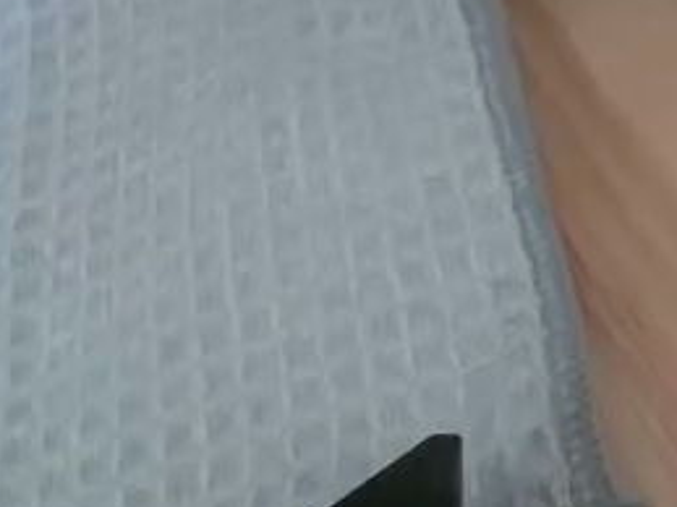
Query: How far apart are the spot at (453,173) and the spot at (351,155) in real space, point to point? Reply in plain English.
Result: About 2.0 centimetres apart.
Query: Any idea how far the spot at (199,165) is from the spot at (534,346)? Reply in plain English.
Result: The distance is about 7.6 centimetres.
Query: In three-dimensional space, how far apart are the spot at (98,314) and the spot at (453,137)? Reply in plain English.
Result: Somewhere around 7.0 centimetres.
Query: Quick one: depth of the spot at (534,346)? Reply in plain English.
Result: The camera is 12.9 centimetres from the spot at (534,346).
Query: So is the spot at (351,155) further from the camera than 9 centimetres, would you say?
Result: Yep
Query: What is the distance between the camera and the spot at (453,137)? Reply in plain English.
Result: About 15.6 centimetres from the camera.
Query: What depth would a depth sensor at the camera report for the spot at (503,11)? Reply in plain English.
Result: It's roughly 16.8 centimetres from the lens.
